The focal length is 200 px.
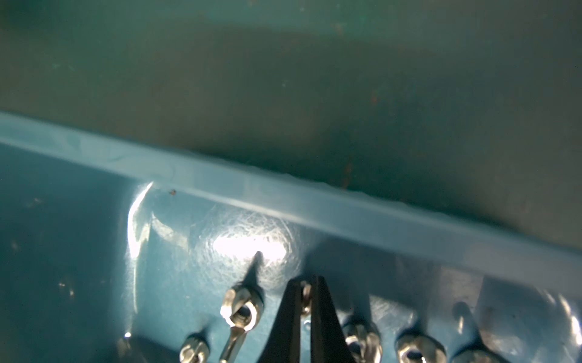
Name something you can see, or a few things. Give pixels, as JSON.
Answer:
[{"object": "wing nut", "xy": [306, 297]}]

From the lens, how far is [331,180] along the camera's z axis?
0.10 meters

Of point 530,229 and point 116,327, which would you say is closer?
point 530,229

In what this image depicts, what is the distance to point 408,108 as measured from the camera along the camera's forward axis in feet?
0.29

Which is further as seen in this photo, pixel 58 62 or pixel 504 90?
pixel 58 62

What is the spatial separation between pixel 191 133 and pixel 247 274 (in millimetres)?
76

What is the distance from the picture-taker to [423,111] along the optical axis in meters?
0.09

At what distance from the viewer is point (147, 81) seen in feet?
0.37

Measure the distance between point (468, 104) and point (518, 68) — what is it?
0.068ft

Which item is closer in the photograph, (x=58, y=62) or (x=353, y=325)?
(x=353, y=325)

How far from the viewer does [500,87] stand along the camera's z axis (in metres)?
0.08

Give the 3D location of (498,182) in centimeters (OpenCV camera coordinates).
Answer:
(8.8, 0.1, 8.6)

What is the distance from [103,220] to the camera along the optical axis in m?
0.11

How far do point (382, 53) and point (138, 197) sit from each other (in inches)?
5.48

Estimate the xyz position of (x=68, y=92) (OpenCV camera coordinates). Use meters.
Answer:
(-0.132, -0.049, 0.121)

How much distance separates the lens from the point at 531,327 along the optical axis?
89 mm

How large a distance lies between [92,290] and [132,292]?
0.02 m

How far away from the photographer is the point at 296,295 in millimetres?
82
